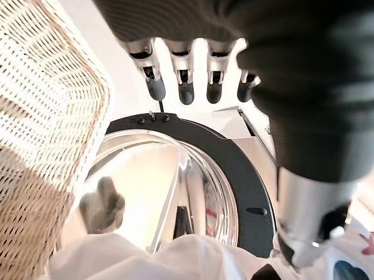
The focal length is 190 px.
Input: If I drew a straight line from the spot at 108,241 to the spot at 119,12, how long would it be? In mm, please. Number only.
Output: 171
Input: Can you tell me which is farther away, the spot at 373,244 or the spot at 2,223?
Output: spot at 2,223
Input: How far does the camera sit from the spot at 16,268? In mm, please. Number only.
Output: 189
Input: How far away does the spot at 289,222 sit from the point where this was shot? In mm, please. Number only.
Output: 74
